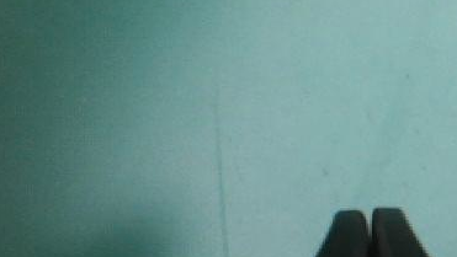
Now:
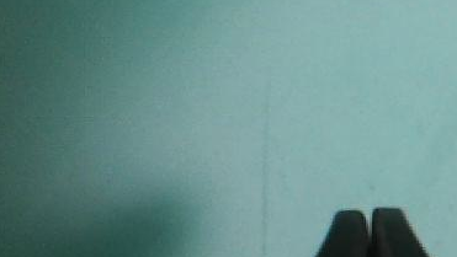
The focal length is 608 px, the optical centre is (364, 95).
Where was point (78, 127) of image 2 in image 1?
[35, 140]
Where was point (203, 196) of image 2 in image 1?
[162, 194]
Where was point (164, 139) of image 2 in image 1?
[119, 145]
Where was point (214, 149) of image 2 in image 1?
[169, 150]
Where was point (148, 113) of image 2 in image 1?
[101, 123]
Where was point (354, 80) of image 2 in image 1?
[300, 75]
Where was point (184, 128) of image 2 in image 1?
[137, 133]
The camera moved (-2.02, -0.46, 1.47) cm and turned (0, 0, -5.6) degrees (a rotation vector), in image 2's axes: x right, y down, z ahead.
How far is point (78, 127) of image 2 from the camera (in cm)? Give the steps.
Same point in image 1: (35, 140)
Lens distortion: small
Corrected for the turn = (35, 140) rotated by (0, 0, 5.6) degrees = (32, 108)
Parallax in x = 32 - 78 = -46 px
Pixels from centre = 32 - 364 = -332 px
Depth = (focal length * move right - pixels from centre * move ahead) / parallax = (608 * (-2.02) - (-332) * 1.47) / (-46) = (-1228.16 - (-488.04)) / (-46) = -740.12 / (-46) = 16.1 cm
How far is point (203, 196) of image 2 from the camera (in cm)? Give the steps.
Same point in image 1: (162, 194)
Lens distortion: small
Corrected for the turn = (162, 194) rotated by (0, 0, 5.6) degrees = (153, 174)
Parallax in x = 153 - 203 = -50 px
Pixels from centre = 153 - 364 = -211 px
Depth = (focal length * move right - pixels from centre * move ahead) / parallax = (608 * (-2.02) - (-211) * 1.47) / (-50) = (-1228.16 - (-310.17)) / (-50) = -917.99 / (-50) = 18.4 cm
